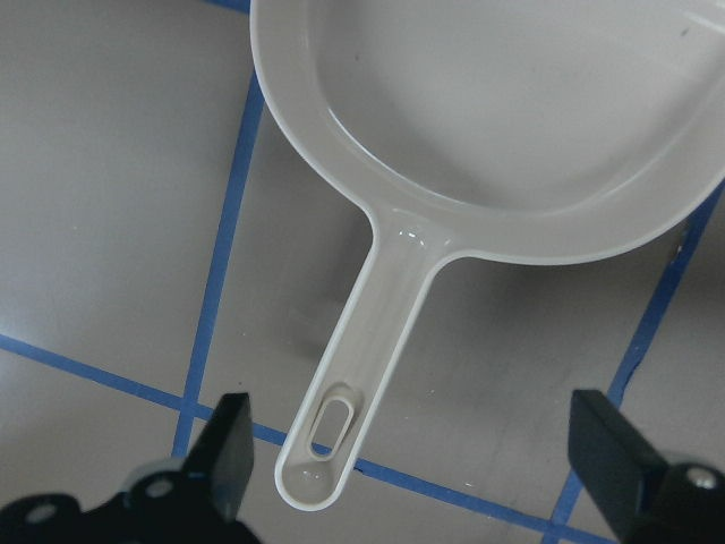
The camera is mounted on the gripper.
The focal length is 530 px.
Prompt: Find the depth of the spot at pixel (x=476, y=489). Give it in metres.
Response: Roughly 0.323 m from the viewpoint.

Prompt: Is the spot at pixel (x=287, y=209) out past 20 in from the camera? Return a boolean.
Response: False

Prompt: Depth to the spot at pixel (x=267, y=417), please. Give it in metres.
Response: Approximately 0.330 m.

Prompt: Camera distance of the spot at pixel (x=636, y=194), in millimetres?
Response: The camera is 254 mm from the spot at pixel (x=636, y=194).

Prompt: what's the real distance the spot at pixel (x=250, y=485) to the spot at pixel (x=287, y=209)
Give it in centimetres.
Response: ~18.3 cm

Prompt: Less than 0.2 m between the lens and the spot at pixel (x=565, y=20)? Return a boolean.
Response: False

